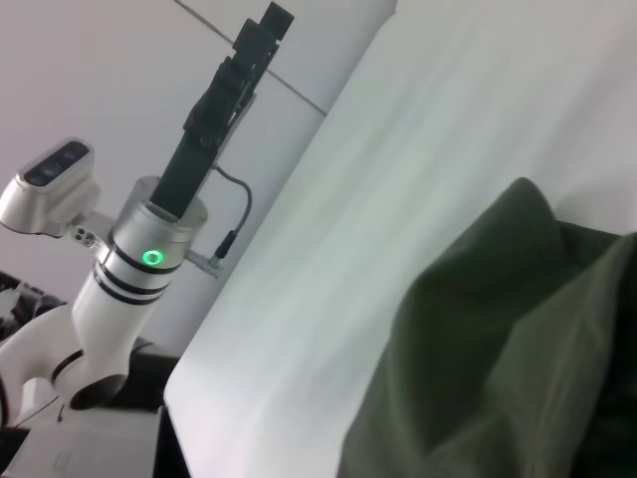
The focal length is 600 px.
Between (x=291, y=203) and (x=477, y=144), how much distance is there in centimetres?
33.2

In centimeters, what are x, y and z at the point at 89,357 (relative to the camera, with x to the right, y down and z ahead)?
(-20.4, 10.1, 52.7)

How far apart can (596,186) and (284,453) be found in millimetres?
317

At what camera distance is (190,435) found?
0.68 m

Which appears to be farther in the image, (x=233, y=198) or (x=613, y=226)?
(x=233, y=198)

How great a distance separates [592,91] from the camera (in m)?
0.41

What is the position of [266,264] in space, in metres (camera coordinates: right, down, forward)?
(-0.072, 0.029, 0.747)

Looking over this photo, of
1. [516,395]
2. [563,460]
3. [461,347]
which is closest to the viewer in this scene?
[563,460]

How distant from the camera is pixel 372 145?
0.67 metres

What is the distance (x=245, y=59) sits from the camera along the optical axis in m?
0.40

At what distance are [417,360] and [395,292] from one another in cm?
11.6

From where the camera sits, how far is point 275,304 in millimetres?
665

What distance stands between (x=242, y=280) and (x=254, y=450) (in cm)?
28.1

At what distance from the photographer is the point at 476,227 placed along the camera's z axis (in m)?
0.42

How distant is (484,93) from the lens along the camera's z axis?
530mm

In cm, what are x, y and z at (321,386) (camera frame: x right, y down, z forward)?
(-0.2, 12.3, 50.7)

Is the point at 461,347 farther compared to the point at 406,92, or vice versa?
the point at 406,92

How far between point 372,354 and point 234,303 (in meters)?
0.34

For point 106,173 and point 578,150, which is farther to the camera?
point 106,173

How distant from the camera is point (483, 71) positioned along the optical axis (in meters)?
0.55

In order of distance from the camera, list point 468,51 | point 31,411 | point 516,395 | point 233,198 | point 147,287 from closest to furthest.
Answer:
point 516,395
point 147,287
point 468,51
point 233,198
point 31,411

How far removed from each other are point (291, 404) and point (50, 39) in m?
0.53

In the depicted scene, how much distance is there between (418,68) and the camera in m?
0.67
